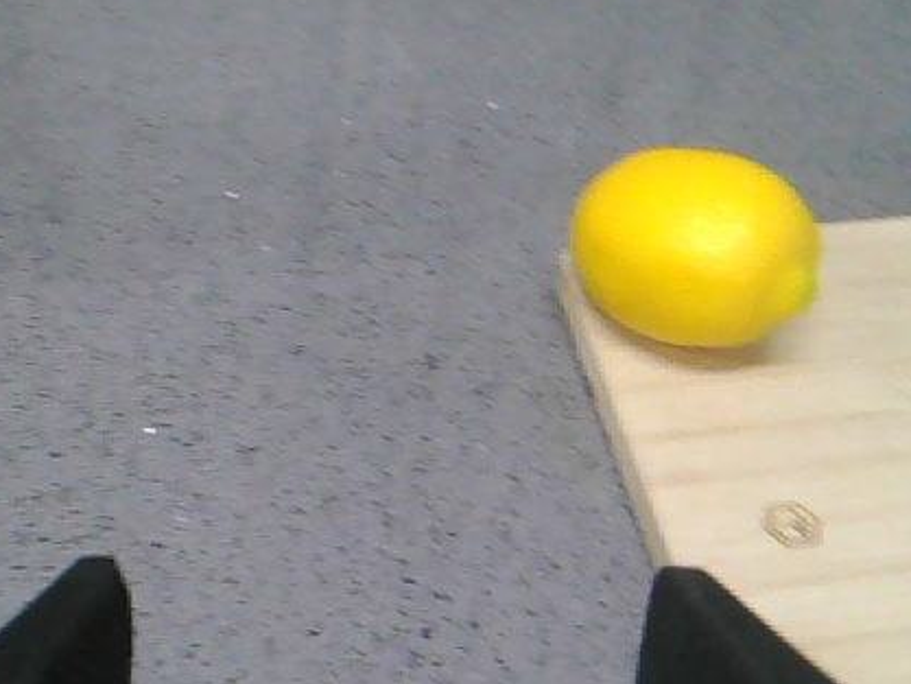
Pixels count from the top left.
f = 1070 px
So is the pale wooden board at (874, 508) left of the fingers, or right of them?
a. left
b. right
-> b
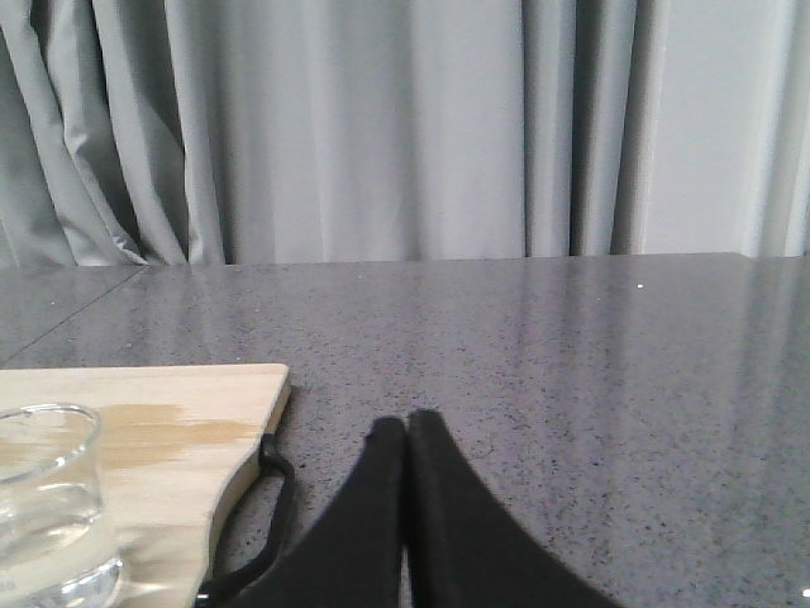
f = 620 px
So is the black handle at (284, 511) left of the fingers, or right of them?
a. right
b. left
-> b
